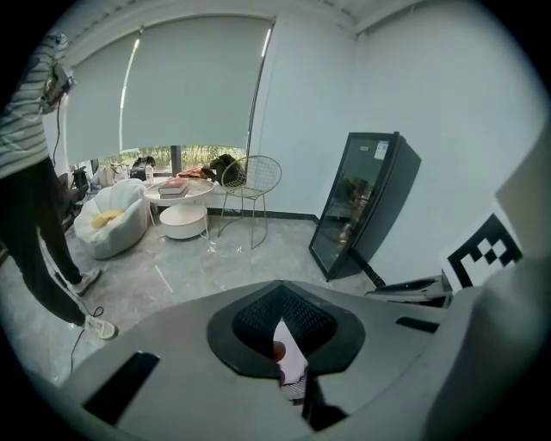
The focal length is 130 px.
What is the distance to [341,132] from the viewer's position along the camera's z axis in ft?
4.09

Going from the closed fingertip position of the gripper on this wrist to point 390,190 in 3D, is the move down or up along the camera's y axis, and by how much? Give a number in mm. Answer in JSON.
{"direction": "up", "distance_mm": 206}

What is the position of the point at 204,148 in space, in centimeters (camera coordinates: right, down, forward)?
(-84.5, -79.3, 125.9)

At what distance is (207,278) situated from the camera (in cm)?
74.9

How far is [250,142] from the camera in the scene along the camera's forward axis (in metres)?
1.19

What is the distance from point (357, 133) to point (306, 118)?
0.70 m

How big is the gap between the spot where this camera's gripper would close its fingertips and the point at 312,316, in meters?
0.04

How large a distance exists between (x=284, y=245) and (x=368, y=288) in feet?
2.69

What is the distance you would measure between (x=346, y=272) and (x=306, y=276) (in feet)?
1.03

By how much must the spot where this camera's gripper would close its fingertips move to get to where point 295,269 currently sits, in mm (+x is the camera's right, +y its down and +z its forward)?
(124, 344, 858)

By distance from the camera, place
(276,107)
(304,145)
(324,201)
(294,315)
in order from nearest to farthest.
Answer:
(294,315) < (276,107) < (304,145) < (324,201)

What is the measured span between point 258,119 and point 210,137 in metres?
0.54

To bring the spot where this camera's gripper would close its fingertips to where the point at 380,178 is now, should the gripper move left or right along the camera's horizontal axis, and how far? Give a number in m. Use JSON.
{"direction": "right", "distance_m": 0.514}

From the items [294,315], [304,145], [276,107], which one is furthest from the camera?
[304,145]

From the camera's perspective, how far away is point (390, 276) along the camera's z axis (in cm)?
77.0

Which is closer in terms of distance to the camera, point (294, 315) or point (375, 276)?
point (294, 315)

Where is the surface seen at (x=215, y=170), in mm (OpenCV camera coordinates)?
(-690, -517, 1294)

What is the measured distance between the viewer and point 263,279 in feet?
2.76

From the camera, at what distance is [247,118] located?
1131mm

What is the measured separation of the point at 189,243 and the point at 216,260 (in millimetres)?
324

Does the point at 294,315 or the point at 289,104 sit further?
the point at 289,104

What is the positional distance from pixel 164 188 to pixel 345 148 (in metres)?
1.29

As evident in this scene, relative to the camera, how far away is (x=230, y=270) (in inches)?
33.28

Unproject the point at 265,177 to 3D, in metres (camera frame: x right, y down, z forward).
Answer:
(-0.145, -0.452, 1.381)

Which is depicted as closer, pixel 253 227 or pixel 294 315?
pixel 294 315

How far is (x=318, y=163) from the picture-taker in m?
1.40

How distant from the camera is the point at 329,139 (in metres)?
1.27
